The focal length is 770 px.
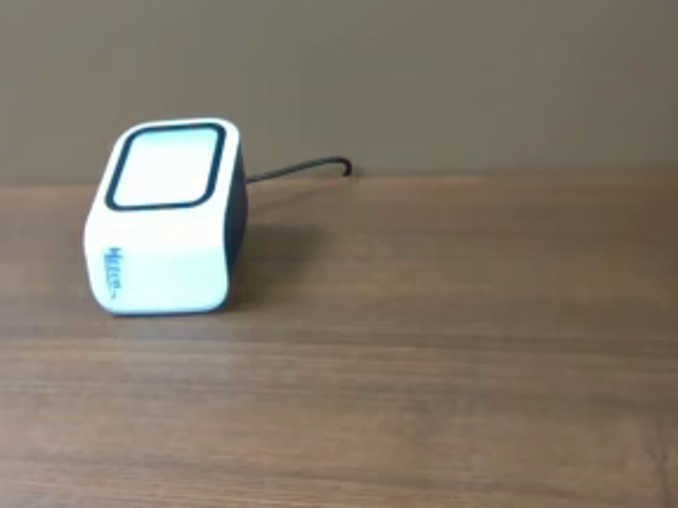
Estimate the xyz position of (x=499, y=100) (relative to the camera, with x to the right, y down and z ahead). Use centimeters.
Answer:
(12.5, -12.0, 58.9)

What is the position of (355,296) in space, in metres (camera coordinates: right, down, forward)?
(0.010, 0.026, 0.479)

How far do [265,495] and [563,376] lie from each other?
0.160 metres

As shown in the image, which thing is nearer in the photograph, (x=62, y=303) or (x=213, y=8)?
(x=62, y=303)

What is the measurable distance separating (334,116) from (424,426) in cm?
31.7

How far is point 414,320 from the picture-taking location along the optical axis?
44.9cm

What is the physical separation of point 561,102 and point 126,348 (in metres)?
0.364

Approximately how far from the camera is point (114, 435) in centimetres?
39.0

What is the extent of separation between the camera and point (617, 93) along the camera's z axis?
57.1 cm

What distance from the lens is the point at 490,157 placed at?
615mm

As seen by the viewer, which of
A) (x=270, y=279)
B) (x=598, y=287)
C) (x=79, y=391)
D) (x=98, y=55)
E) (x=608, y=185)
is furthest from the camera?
(x=98, y=55)

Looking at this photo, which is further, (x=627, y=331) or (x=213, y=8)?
(x=213, y=8)

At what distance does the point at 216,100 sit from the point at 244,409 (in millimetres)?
316

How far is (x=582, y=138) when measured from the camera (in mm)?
594

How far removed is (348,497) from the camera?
34.1cm

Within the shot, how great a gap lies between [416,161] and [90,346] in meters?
0.300

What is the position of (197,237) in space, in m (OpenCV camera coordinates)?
(-0.085, -0.011, 0.462)

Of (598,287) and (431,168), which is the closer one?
(598,287)

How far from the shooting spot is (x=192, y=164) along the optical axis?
500 mm

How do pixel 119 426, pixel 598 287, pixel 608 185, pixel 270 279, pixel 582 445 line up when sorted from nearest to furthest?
pixel 582 445 < pixel 119 426 < pixel 598 287 < pixel 270 279 < pixel 608 185

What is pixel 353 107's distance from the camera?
613 mm

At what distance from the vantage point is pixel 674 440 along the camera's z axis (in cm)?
34.8

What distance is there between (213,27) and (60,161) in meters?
0.201
